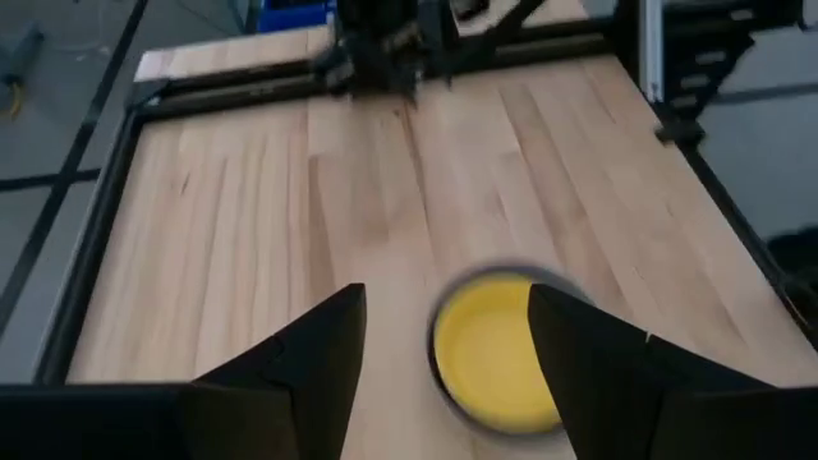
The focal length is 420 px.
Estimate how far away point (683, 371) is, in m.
0.06
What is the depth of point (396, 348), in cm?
41.5
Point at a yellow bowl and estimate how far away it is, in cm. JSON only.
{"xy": [483, 362], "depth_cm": 35.7}
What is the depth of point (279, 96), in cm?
63.2
